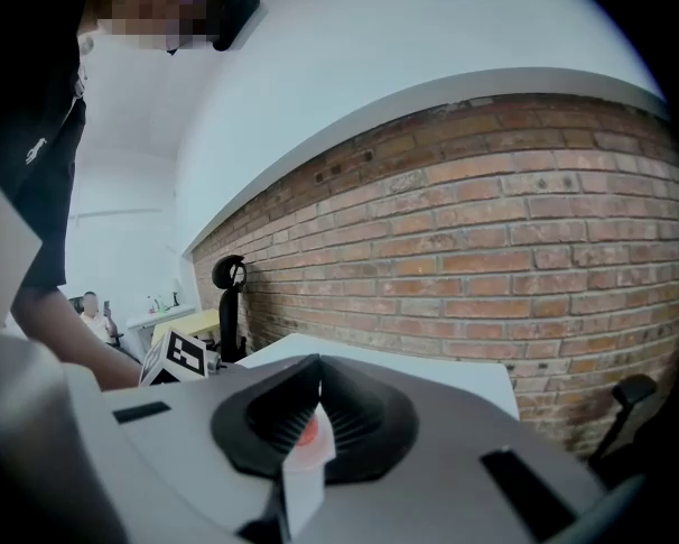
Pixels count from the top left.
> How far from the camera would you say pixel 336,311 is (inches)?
It's roughly 23.5 inches from the lens.
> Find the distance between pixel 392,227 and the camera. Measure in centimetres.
That's 45.4 centimetres.
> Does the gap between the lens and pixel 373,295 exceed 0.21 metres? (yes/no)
yes
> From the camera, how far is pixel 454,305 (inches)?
It's 15.3 inches away.
